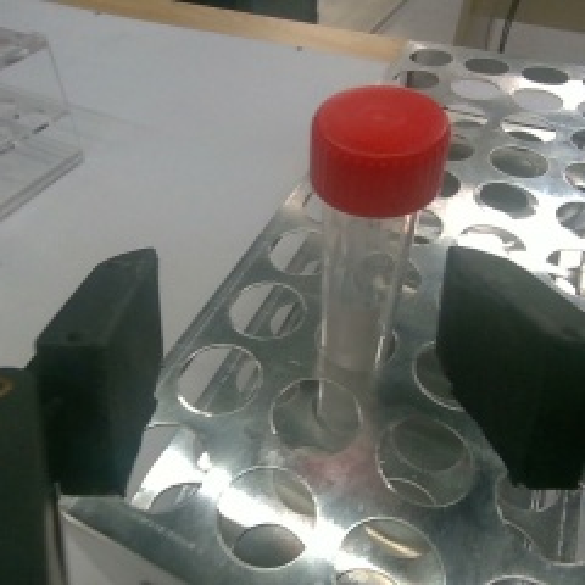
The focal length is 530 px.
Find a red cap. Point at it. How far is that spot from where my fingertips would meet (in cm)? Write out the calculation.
Where the fingertips would meet: at (304, 323), depth ≈ 11.2 cm
Red cap: at (379, 140), depth ≈ 7.6 cm
Forward = object depth − fingertip depth = 7.6 − 11.2 = -3.6 cm
Right of the fingertips ≈ 0.8 cm
Down from the fingertips ≈ -2.8 cm
Total distance = √(forward² + right² + down²) = √((-3.6)² + 0.8² + (-2.8)²) = 4.6 cm
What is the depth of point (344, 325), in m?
0.11
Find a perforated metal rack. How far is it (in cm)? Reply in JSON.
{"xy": [325, 481], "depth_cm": 10.4}
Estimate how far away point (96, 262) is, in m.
0.26
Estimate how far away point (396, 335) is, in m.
0.13
